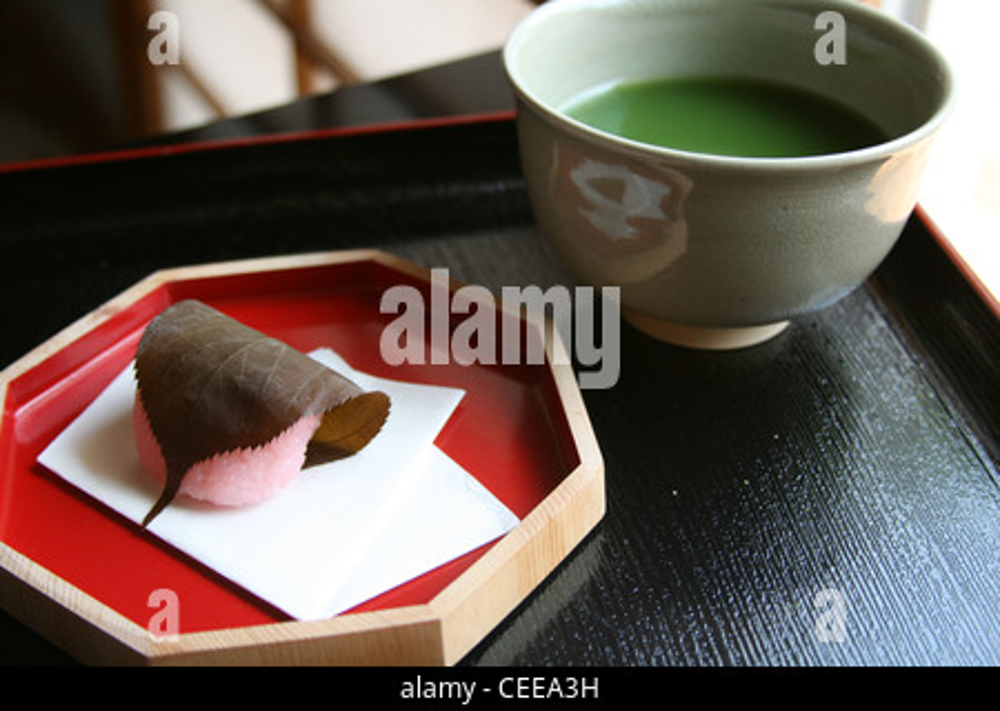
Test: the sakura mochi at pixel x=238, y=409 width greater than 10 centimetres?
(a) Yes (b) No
(b) No
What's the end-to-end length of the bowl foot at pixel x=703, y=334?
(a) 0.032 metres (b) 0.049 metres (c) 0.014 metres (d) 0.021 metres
(b) 0.049 metres
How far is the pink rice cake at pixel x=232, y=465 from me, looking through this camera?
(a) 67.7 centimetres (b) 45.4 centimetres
(b) 45.4 centimetres
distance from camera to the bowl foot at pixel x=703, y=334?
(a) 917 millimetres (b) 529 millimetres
(b) 529 millimetres
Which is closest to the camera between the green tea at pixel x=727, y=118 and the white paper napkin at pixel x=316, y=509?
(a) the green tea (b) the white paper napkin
(b) the white paper napkin
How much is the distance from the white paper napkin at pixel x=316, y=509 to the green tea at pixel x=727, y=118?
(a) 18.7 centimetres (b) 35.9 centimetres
(a) 18.7 centimetres
